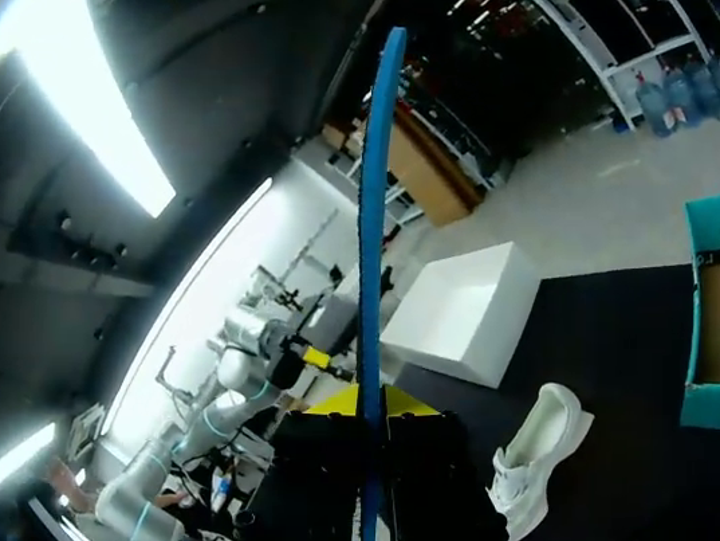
Of pixel (488,223) and pixel (315,102), the more distant from the viewpoint is pixel (315,102).
Pixel (201,118) sits 2.84 m from the camera.
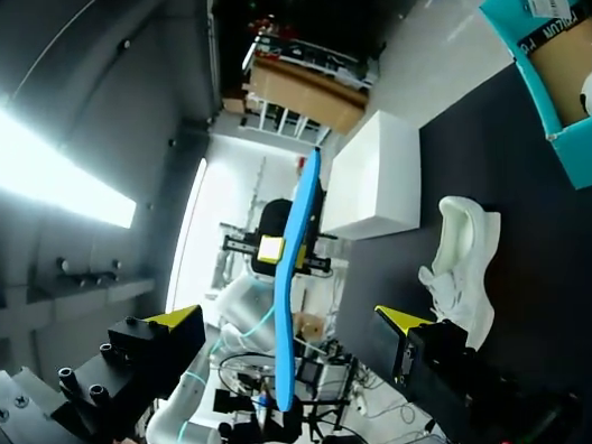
Of pixel (343,327) and pixel (211,237), the more distant from the viewpoint is pixel (211,237).
Pixel (349,117) sits 3.33 m from the camera.
